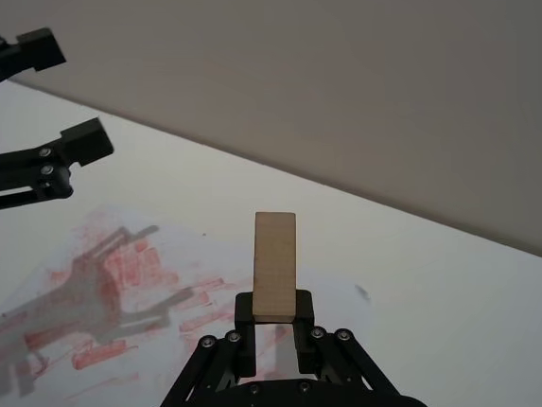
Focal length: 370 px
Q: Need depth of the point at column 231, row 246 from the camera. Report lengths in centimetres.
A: 34.2 cm
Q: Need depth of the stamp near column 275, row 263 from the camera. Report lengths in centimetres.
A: 16.2 cm
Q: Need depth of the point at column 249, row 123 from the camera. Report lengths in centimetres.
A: 41.2 cm
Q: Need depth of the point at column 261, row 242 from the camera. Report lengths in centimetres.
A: 16.5 cm
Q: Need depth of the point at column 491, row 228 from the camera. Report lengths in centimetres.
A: 35.8 cm
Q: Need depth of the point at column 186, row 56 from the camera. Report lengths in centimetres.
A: 38.2 cm
